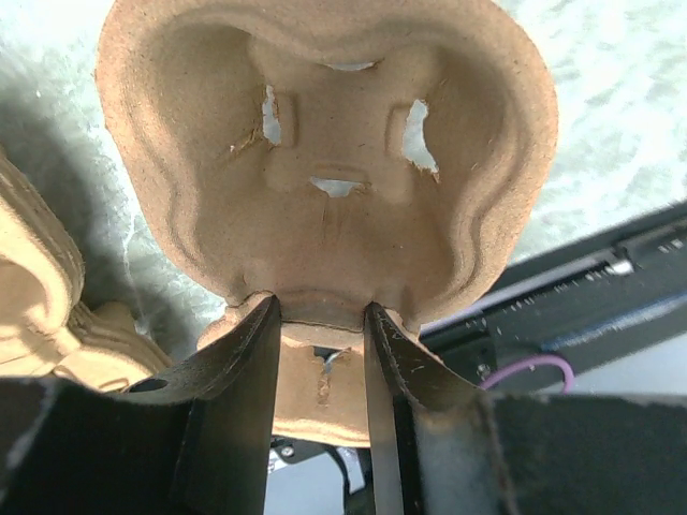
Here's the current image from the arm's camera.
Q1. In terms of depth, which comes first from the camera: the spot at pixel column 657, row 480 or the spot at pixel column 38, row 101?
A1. spot at pixel column 657, row 480

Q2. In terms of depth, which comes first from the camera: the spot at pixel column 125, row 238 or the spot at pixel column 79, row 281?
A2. spot at pixel column 79, row 281

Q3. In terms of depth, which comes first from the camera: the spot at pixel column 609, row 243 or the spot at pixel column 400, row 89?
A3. spot at pixel column 400, row 89

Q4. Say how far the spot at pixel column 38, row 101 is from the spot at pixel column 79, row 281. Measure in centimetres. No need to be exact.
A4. 8

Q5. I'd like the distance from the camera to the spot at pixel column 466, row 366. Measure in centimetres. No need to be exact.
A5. 34

